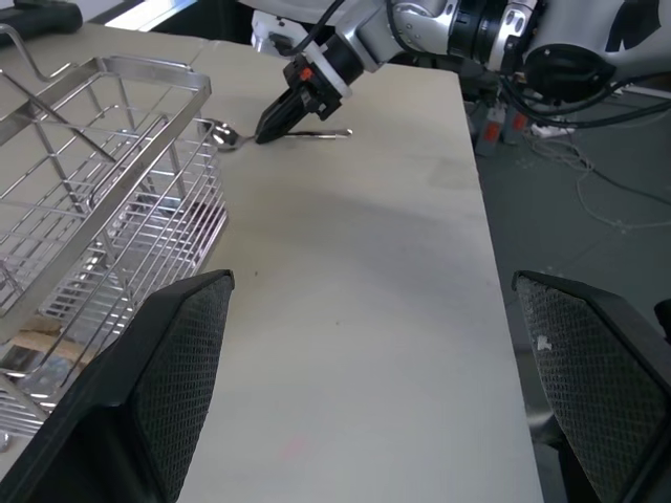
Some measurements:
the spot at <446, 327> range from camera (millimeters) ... 318
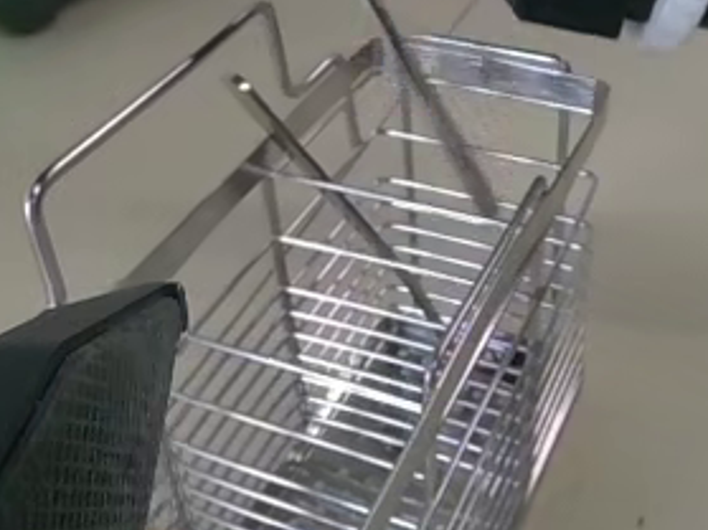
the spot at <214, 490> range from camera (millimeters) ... 343
